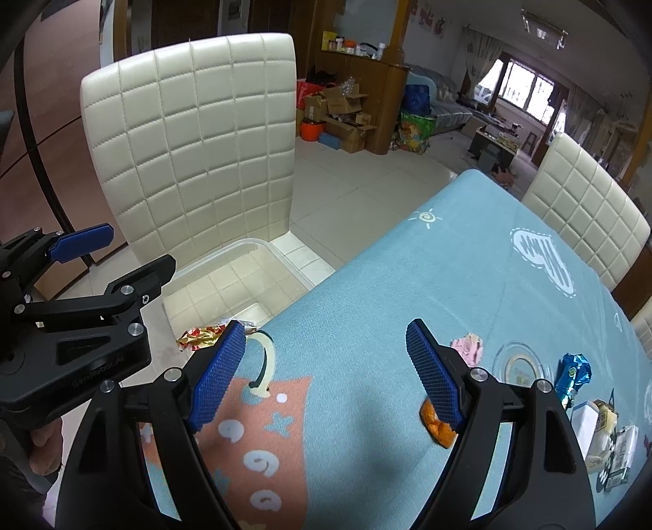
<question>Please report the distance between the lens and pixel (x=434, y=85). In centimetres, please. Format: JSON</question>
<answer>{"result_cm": 196.1}</answer>
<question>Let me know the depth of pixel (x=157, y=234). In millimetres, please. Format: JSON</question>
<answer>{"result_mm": 394}</answer>
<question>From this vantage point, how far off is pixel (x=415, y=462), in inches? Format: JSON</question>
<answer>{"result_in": 4.9}</answer>
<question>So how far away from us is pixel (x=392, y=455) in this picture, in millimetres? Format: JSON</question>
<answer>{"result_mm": 129}</answer>
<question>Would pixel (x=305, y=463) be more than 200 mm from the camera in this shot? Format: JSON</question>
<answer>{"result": false}</answer>
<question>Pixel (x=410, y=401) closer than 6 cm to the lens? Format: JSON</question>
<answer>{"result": false}</answer>
